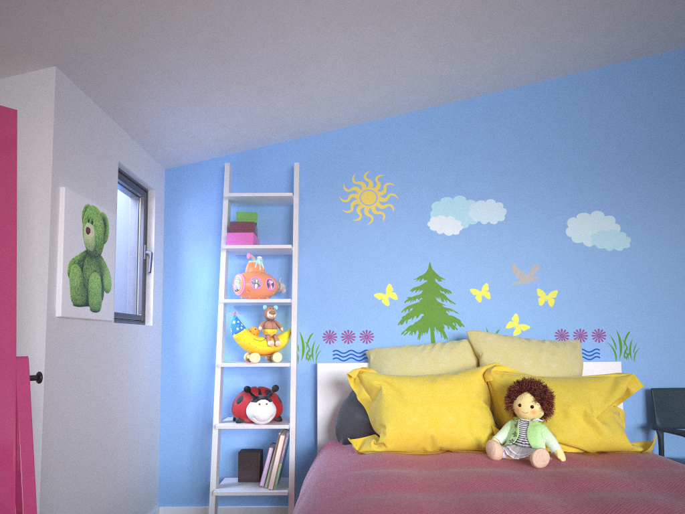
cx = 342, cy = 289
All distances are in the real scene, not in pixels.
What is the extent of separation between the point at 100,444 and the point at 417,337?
62.9 inches

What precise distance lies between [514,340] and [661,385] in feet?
3.02

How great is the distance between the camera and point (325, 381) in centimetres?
301

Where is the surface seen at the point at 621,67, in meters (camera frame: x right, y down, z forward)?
(1.52, -1.21, 3.23)

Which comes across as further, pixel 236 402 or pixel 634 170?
pixel 634 170

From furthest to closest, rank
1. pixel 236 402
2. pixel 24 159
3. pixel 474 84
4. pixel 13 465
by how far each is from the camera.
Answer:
pixel 474 84 > pixel 236 402 > pixel 24 159 > pixel 13 465

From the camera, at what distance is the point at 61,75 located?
2026 mm

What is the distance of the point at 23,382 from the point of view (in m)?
1.35

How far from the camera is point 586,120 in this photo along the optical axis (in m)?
3.20

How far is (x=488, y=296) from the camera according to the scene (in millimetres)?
3125

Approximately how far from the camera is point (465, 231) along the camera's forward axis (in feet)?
10.3

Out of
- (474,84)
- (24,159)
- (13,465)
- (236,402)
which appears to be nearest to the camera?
(13,465)

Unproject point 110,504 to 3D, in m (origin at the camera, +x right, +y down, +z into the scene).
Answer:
(-0.95, 0.88, 2.43)

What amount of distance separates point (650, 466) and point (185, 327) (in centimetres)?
221

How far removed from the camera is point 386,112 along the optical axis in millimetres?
3126

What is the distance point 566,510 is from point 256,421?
4.93 ft

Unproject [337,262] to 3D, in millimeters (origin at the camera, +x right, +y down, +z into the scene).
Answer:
(-27, -143, 3143)

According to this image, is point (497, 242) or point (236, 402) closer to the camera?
point (236, 402)

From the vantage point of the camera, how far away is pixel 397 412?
2.42 metres

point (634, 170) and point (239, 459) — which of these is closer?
point (239, 459)

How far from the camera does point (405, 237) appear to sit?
10.3ft

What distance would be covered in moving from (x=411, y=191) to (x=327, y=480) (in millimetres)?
1675

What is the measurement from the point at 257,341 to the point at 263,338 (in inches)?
1.9
